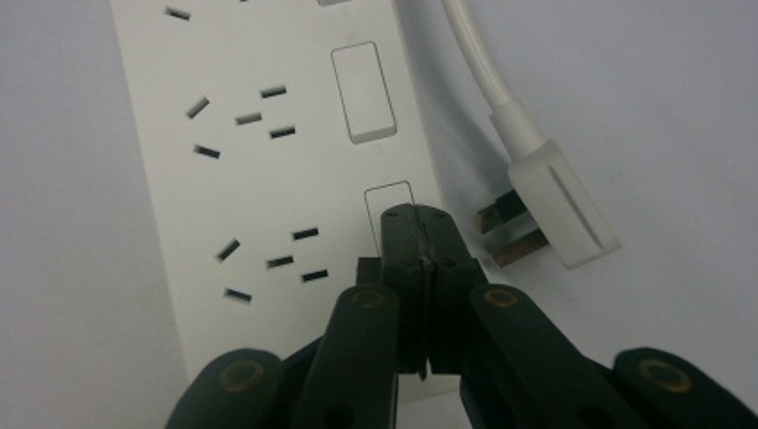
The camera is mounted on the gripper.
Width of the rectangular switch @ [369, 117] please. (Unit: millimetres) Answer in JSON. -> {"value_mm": 13}
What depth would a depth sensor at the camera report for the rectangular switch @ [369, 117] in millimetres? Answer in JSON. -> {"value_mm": 116}
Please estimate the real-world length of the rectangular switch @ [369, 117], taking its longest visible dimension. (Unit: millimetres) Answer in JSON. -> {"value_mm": 28}
